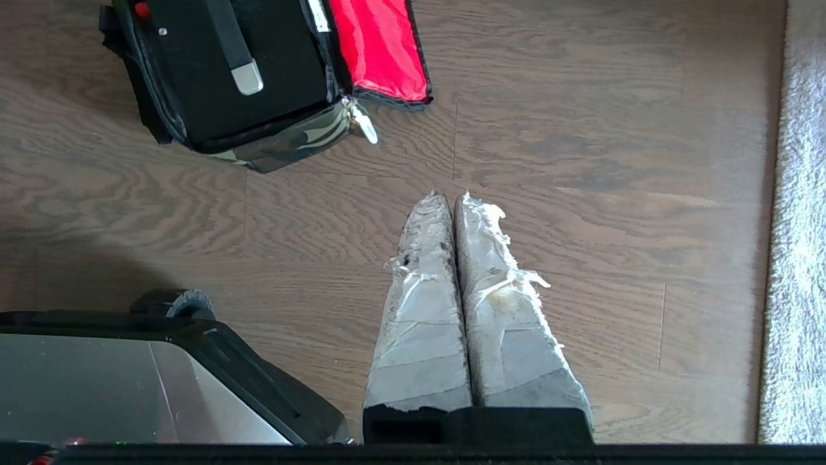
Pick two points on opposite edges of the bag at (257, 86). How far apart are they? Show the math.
Real span ≈ 42.2 cm
Edge pixels: (132, 86), (430, 86)
Apparent span = 430 - 132 = 298 px
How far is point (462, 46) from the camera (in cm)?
59.2
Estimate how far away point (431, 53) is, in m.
0.594
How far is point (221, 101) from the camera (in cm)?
45.6
